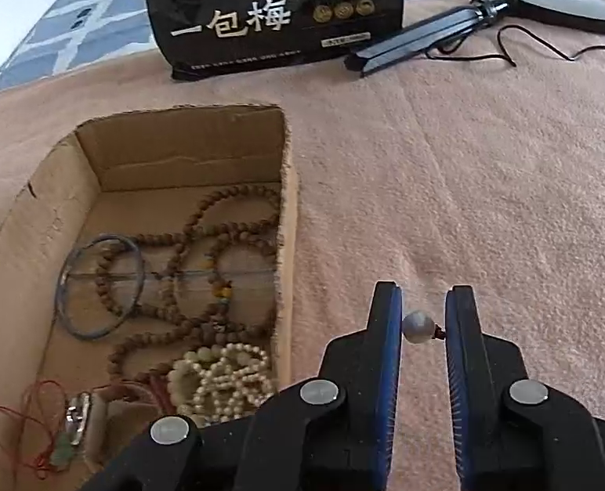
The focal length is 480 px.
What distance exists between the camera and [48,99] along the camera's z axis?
46.1 centimetres

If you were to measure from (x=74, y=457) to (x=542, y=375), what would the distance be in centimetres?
24.3

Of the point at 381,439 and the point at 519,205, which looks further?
the point at 519,205

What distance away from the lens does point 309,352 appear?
247mm

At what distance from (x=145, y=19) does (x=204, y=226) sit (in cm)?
44.2

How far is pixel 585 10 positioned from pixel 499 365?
0.502 meters

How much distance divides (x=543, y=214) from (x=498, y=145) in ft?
0.249

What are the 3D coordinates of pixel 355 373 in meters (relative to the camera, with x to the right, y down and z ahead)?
(0.009, 0.023, 0.085)

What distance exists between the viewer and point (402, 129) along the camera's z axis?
0.353 meters

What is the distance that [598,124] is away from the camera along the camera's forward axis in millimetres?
326

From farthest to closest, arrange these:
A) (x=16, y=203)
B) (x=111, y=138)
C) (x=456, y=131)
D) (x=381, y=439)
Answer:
(x=456, y=131) → (x=111, y=138) → (x=16, y=203) → (x=381, y=439)

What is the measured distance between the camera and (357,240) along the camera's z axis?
290 mm

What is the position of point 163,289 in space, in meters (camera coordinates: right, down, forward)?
(-0.083, 0.027, 0.279)

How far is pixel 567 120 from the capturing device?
1.096 feet

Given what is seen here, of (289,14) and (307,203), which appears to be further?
(289,14)

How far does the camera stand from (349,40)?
0.419m

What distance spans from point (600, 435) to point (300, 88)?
38.8 centimetres

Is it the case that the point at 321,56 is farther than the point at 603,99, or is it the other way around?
the point at 321,56

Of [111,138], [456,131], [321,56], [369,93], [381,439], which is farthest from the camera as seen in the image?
[321,56]

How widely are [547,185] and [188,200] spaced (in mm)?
244

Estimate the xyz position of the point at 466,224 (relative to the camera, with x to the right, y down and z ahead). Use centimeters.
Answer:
(10.0, -1.2, 28.5)

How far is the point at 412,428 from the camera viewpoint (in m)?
0.212

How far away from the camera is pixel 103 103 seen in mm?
438
